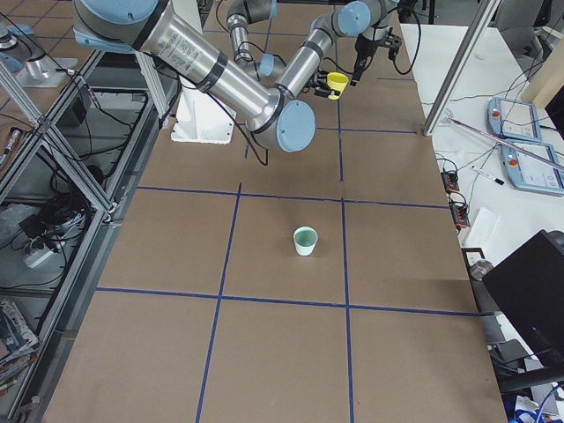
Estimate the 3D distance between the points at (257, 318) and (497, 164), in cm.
128.2
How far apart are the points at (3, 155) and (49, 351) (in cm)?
103.1
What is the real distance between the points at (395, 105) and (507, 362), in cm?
113.2
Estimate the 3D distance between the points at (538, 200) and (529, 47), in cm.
181.5
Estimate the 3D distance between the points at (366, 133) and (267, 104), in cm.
84.3
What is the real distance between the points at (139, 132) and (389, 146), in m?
1.954
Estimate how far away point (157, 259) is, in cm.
109.7
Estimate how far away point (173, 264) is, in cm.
108.8
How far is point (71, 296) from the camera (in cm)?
183.5
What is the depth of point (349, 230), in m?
1.162
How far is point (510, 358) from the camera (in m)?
1.003
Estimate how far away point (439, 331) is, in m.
0.962
